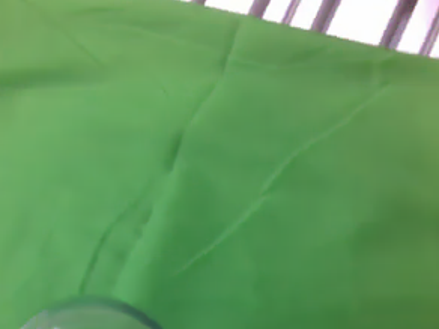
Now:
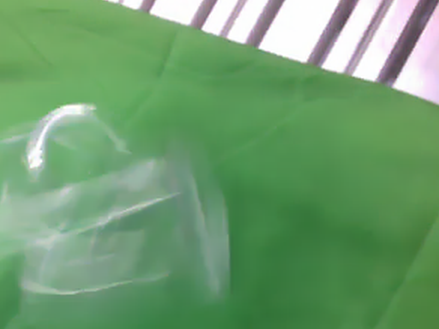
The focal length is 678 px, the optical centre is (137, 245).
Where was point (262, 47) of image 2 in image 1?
[329, 32]
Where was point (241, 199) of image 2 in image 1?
[323, 191]
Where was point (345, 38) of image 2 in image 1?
[416, 19]
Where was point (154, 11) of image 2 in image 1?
[208, 2]
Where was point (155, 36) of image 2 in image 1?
[215, 29]
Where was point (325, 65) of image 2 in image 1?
[399, 47]
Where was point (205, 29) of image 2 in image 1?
[266, 17]
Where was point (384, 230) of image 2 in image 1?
out of view
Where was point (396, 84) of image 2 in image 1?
out of view
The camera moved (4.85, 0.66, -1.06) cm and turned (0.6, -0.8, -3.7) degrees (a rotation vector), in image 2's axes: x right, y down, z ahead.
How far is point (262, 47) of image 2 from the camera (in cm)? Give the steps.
Match in image 1: (329, 32)
Lens distortion: small
Without the rotation = (329, 32) rotated by (-0.6, 0.8, 3.7) degrees = (352, 52)
Disparity in x = 352 - 262 = 90 px
Pixels from centre = 352 - 137 = 215 px
Depth = (focal length · move right - pixels from centre · move ahead) / disparity = (678 · 4.85 - 215 · (-1.06)) / 90 = (3288.3 - (-227.9)) / 90 = 3516.2 / 90 = 39.1 cm
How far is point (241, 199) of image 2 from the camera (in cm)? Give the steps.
Match in image 1: (323, 191)
Lens distortion: small
Without the rotation = (323, 191) rotated by (-0.6, 0.8, 3.7) degrees = (336, 210)
Disparity in x = 336 - 241 = 95 px
Pixels from centre = 336 - 137 = 199 px
Depth = (focal length · move right - pixels from centre · move ahead) / disparity = (678 · 4.85 - 199 · (-1.06)) / 95 = (3288.3 - (-210.94)) / 95 = 3499.24 / 95 = 36.8 cm
